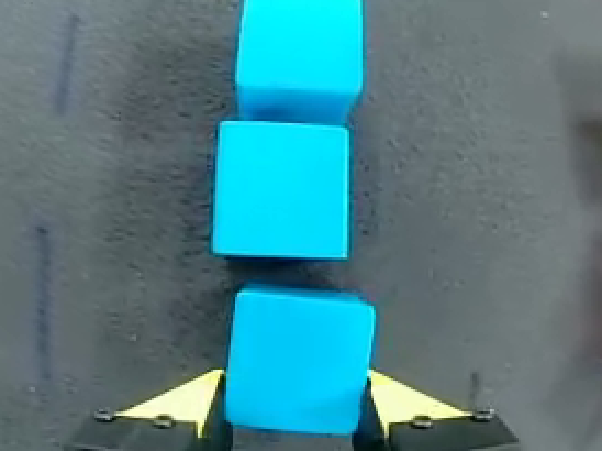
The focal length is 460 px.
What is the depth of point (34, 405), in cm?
11.6
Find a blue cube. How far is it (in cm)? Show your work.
Location: (302, 344)
Edge pixels: (230, 353), (368, 368)
Size in pixels = √((368 - 230)² + (368 - 353)²) = 139 px
Actual size ≈ 2.9 cm
Distance = focal length · actual size / size in pixels = 460 · 2.9 / 139 = 9.6 cm
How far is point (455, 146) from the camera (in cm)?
13.8
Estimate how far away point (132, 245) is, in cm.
12.7
